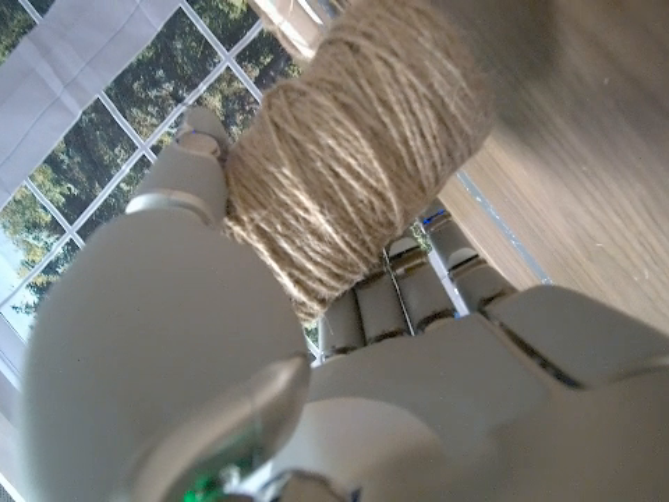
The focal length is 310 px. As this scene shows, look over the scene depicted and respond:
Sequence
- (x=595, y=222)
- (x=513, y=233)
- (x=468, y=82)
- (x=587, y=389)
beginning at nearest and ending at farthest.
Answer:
1. (x=587, y=389)
2. (x=468, y=82)
3. (x=595, y=222)
4. (x=513, y=233)

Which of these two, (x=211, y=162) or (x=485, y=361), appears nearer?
(x=485, y=361)

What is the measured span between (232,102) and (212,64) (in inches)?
2.60

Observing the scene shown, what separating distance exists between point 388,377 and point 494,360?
0.069 feet

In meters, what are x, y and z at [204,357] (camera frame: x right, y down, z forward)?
(-0.020, 0.015, 0.047)

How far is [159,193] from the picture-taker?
0.254 ft

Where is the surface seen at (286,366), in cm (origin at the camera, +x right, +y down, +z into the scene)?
(-0.8, 1.8, 5.1)

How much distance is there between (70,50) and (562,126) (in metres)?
0.735

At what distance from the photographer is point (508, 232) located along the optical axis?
0.877ft

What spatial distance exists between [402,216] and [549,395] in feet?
0.188

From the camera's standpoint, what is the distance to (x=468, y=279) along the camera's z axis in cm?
10.3

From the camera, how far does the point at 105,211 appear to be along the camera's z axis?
553 mm

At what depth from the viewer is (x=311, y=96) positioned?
8.8 centimetres

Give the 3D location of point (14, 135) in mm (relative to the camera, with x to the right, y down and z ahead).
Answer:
(-569, -187, 554)

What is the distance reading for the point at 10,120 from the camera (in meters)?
0.553

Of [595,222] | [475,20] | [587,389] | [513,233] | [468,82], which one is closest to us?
[587,389]

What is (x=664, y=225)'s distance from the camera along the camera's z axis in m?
0.127

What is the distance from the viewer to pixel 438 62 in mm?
83

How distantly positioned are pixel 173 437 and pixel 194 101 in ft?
1.951

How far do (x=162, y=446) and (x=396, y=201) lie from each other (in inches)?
3.04

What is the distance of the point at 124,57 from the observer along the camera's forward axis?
1.757 feet

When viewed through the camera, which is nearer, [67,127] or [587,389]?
[587,389]
